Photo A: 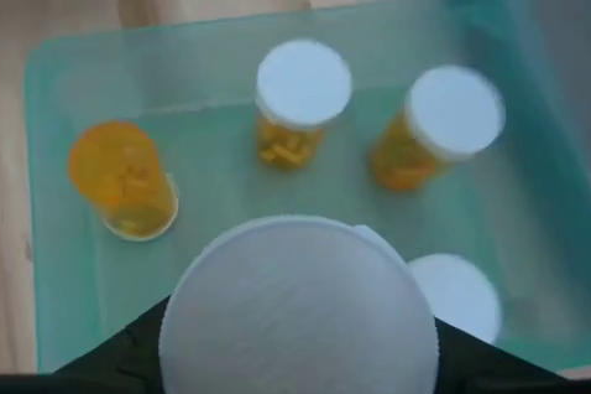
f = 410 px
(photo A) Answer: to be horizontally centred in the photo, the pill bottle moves left.
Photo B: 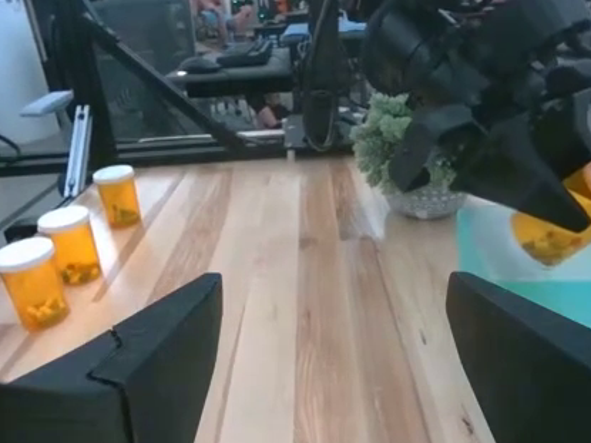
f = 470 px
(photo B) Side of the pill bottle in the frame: left.
